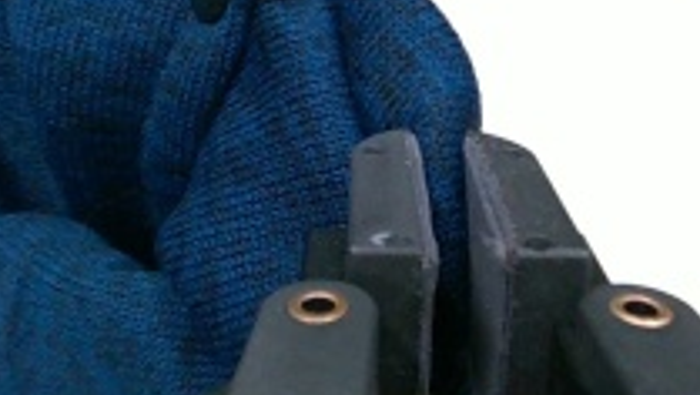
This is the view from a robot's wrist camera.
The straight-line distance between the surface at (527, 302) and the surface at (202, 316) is 4.9 centimeters.
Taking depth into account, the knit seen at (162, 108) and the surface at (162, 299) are 2.8 centimeters apart.
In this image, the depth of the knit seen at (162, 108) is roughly 11.0 centimeters.
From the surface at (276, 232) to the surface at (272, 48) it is 2.7 centimeters.
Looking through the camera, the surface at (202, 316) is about 10.4 centimeters away.
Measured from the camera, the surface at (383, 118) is 10.6 centimeters away.
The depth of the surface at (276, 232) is 10.1 centimeters.
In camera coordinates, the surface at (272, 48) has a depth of 10.5 centimeters.
